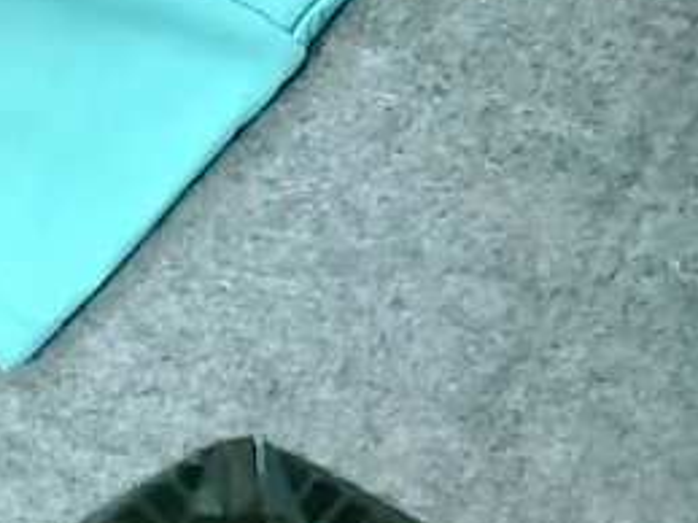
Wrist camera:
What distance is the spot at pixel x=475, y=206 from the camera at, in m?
I'd say 0.266 m.

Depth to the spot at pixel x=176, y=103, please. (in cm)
The depth is 27.2 cm.

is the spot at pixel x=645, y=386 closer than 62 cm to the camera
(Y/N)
Y

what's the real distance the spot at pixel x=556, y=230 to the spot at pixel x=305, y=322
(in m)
Around 0.059 m, point to point.

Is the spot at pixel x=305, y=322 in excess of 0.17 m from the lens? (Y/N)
Y

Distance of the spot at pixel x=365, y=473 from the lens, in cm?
Close to 27.4 cm.

